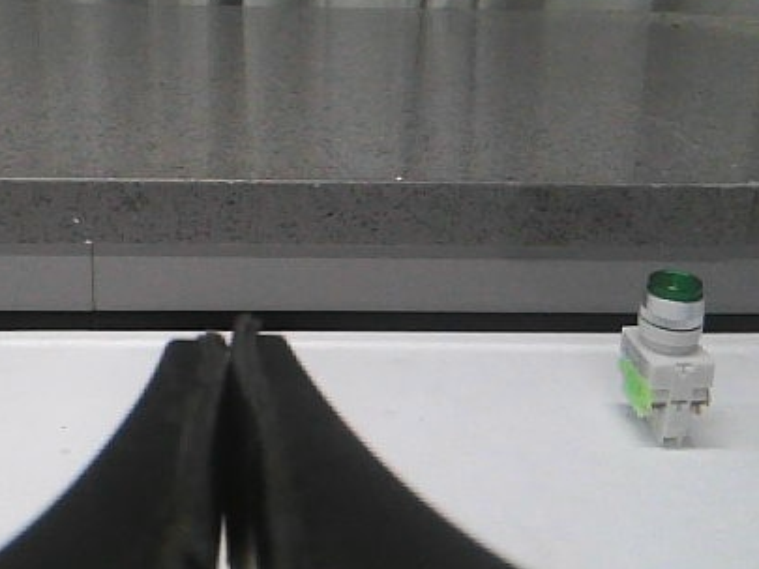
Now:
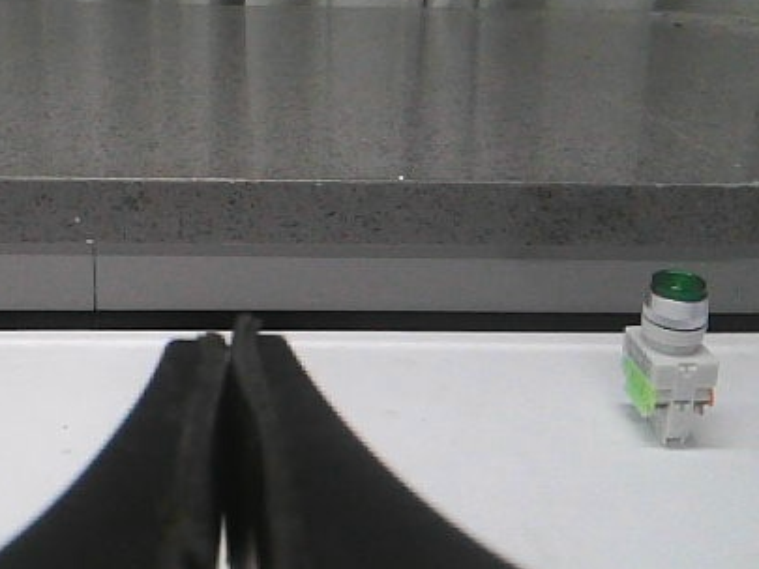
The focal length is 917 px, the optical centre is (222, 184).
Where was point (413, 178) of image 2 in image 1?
[410, 179]
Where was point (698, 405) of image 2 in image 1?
[694, 405]
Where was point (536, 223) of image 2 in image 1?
[534, 224]
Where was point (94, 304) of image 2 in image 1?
[93, 304]
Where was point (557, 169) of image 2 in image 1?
[555, 170]
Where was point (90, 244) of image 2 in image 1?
[89, 244]
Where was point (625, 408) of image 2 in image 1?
[622, 408]
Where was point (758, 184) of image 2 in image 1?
[754, 185]
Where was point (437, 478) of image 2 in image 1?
[435, 478]
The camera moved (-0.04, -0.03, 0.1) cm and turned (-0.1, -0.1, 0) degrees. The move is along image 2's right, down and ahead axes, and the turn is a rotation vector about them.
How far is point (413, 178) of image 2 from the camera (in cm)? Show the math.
Same point in image 1: (410, 179)
Lens distortion: small
Without the rotation = (410, 179) rotated by (0.1, 0.1, 0) degrees = (412, 177)
Disparity in x = 412 − 413 = -1 px, too small to triangulate
Estimated depth ≈ 51.2 cm
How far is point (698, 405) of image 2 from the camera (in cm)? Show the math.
Same point in image 1: (694, 405)
Lens distortion: small
Without the rotation = (694, 405) rotated by (0.1, 0.1, 0) degrees = (696, 404)
Disparity in x = 696 − 698 = -2 px, too small to triangulate
Estimated depth ≈ 43.5 cm
